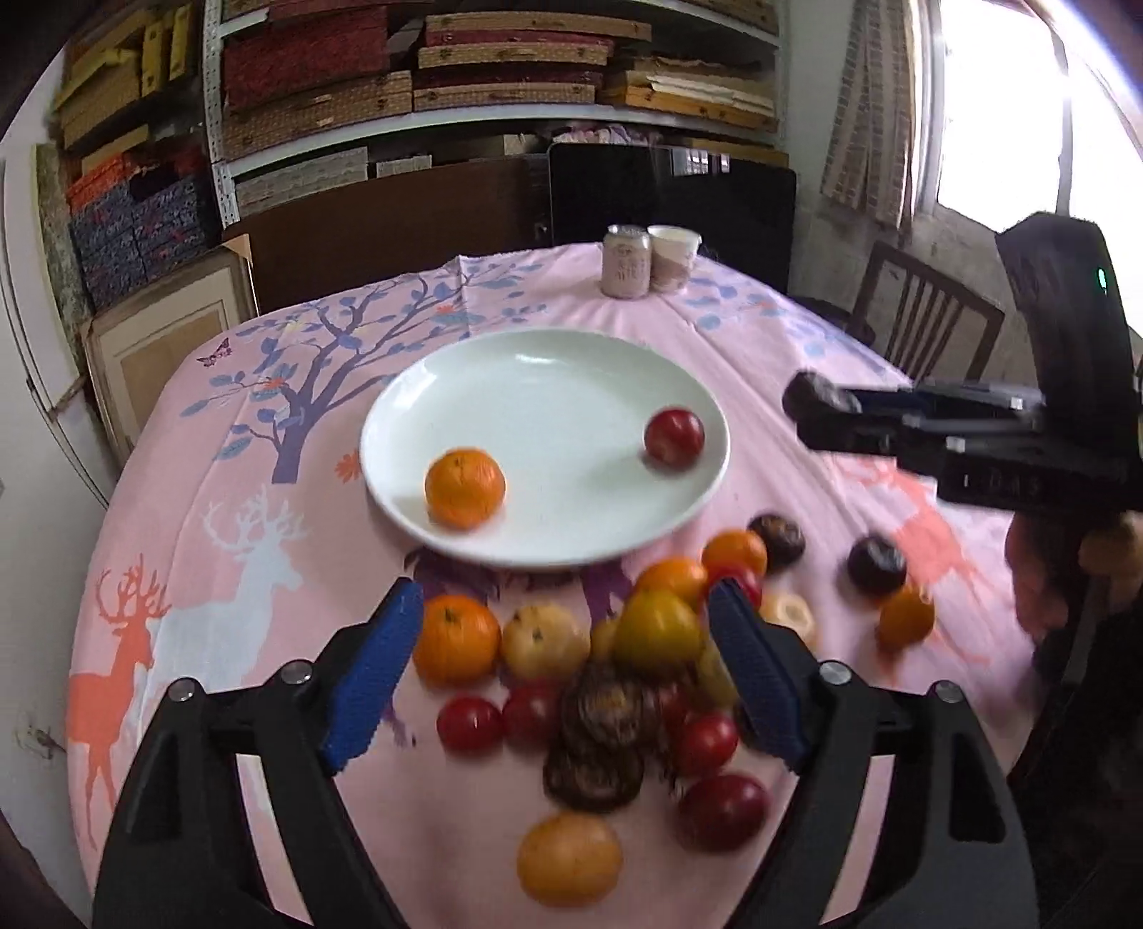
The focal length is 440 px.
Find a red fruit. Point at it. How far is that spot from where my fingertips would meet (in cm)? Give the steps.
Where the fingertips would meet: at (564, 585), depth ≈ 13.1 cm
Red fruit: at (672, 440), depth ≈ 28.2 cm
Forward = object depth - fingertip depth = 28.2 - 13.1 = 15.1 cm
Right of the fingertips ≈ 7.1 cm
Down from the fingertips ≈ -5.5 cm
Total distance = √(forward² + right² + down²) = √(15.1² + 7.1² + (-5.5)²) = 17.6 cm
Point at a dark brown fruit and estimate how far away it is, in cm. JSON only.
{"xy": [784, 537], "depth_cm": 24.1}
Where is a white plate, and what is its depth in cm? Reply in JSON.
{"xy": [561, 404], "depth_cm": 35.7}
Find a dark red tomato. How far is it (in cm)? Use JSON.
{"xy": [724, 811], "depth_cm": 12.4}
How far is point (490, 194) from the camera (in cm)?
106.0
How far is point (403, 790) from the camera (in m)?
0.153
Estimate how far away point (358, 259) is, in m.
1.023
